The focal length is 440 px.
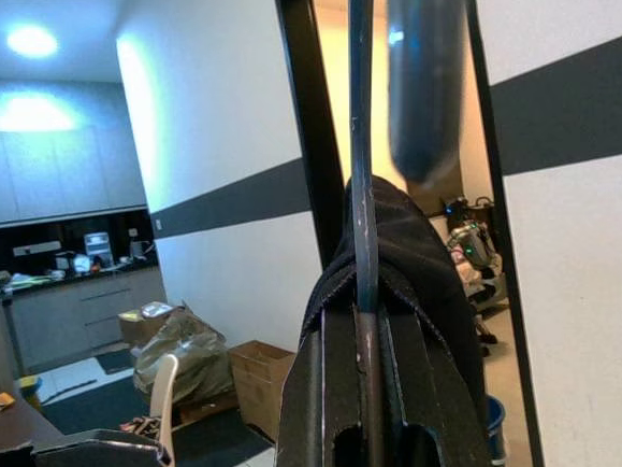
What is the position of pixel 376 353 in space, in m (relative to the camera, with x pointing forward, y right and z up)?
(0.075, 0.011, -0.021)

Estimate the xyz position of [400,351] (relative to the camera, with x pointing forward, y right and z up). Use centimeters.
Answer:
(7.5, 1.5, -2.0)

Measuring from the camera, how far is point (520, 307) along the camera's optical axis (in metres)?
0.99

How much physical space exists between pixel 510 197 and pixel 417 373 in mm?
996

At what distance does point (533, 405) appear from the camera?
1010mm

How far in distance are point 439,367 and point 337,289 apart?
0.02m

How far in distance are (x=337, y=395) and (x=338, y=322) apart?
0.01 m

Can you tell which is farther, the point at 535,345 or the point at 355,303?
the point at 535,345

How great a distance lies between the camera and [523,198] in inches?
36.88

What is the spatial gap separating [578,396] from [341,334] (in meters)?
1.07

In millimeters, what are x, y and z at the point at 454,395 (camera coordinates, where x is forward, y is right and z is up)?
(69, 23, -26)

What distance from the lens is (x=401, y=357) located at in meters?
0.07

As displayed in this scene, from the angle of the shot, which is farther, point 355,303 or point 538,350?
point 538,350

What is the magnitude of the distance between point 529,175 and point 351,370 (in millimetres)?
980

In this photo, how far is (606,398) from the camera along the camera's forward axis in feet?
2.86

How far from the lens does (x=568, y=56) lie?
2.793 feet

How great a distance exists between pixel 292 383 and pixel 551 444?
116.6cm

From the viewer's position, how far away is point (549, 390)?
0.97m

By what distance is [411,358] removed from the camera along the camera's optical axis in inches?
2.88

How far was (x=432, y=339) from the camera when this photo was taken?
0.08m
